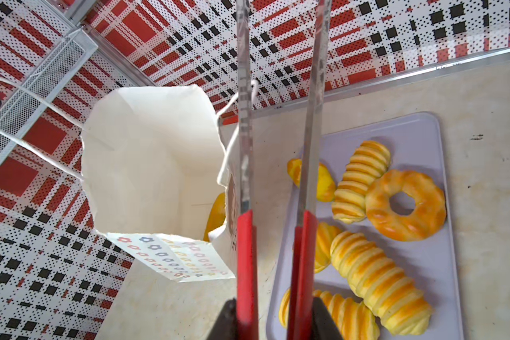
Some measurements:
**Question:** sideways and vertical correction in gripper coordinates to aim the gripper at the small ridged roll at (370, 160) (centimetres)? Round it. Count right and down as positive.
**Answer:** (16, 10)

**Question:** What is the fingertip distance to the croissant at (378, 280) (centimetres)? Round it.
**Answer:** 28

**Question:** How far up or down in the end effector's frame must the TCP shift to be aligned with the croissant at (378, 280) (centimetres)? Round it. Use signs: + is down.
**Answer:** 18

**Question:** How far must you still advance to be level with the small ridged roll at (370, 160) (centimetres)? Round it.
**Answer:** 34

